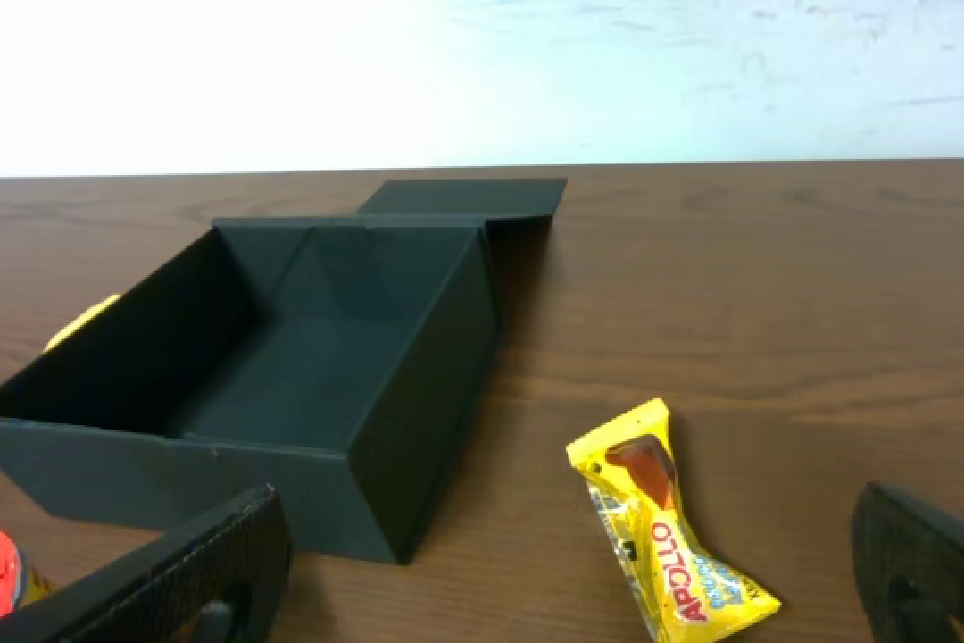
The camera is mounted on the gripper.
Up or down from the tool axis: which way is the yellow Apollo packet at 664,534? down
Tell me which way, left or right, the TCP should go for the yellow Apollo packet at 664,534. right
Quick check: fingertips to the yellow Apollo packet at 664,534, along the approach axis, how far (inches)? 4.0
